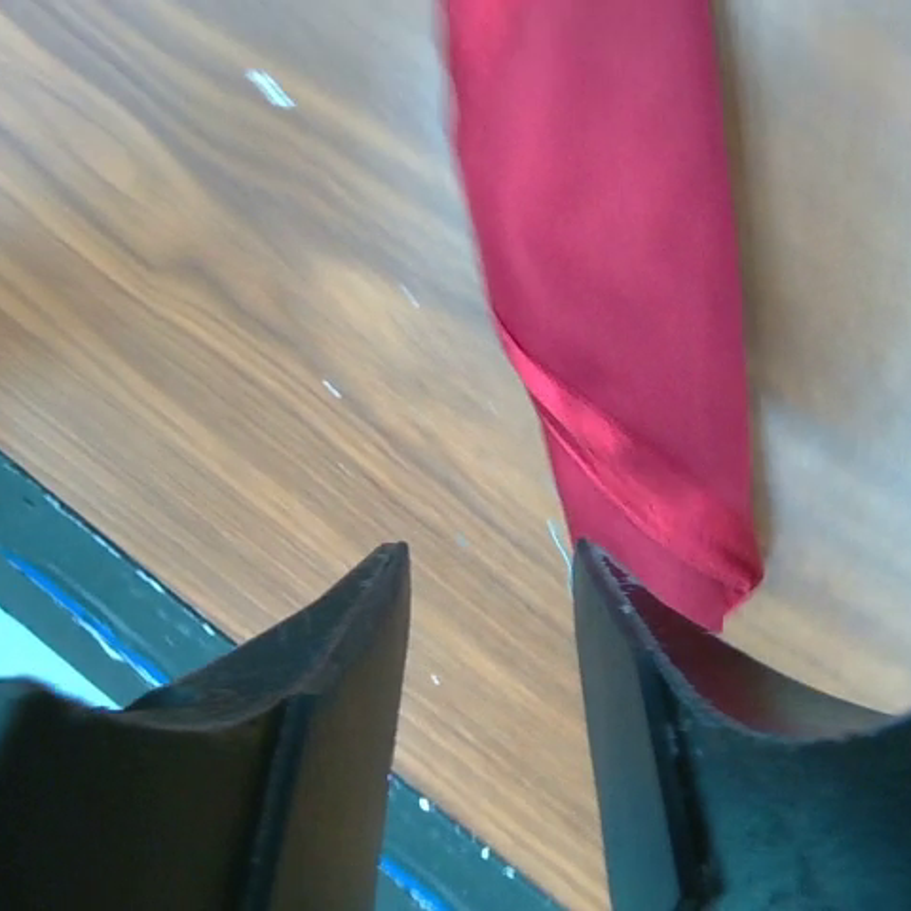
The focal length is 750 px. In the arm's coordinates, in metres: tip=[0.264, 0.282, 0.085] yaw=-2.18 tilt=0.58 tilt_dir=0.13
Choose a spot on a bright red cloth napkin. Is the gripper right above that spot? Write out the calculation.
Bright red cloth napkin: pixel (587, 99)
Spot straight below the gripper: (590, 432)
Gap right in the image ≈ -0.005 m
Gap up in the image ≈ 0.083 m
Image right, in the arm's axes = (cos(yaw), sin(yaw)) = (cos(-2.18), sin(-2.18)) = (-0.572, -0.820)
Image up, in the arm's axes = (-sin(yaw), cos(yaw)) = (0.820, -0.572)
Move = gap right × image right + gap up × image up = -0.005 × (-0.572, -0.820) + 0.083 × (0.820, -0.572) = (0.071, -0.043) m
New position = tip + move = (0.264, 0.282) + (0.071, -0.043) = (0.335, 0.239) m
Length of the move = √(0.071² + (-0.043)²) = 0.083 m
Lined up (within 0.02 m)? 0.083 ≥ 0.02, so no
